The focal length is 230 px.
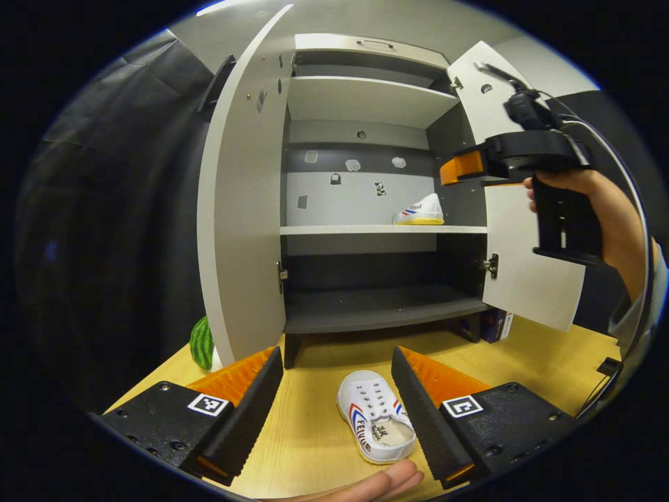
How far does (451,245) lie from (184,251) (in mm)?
920

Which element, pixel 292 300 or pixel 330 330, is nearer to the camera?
pixel 330 330

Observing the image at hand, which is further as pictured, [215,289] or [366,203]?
[366,203]

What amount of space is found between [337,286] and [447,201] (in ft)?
1.421

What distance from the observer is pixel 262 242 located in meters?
0.273

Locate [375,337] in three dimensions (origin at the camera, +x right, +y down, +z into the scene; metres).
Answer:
(0.102, 0.245, 0.508)

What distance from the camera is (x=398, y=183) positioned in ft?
2.124

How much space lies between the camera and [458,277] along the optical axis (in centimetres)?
52.5

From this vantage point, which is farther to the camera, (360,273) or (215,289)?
(360,273)

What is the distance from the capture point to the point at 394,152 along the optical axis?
63.2 centimetres

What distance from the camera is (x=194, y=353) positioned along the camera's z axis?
344 mm

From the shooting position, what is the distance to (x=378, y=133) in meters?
0.621

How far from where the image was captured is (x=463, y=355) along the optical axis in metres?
0.367

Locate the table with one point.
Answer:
[307,423]

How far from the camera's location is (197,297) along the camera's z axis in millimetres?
781

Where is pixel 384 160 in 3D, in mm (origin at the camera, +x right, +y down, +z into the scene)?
(155, -324, 632)

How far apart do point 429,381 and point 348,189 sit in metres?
0.610

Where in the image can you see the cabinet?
(374, 231)

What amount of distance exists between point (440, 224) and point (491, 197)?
0.144m
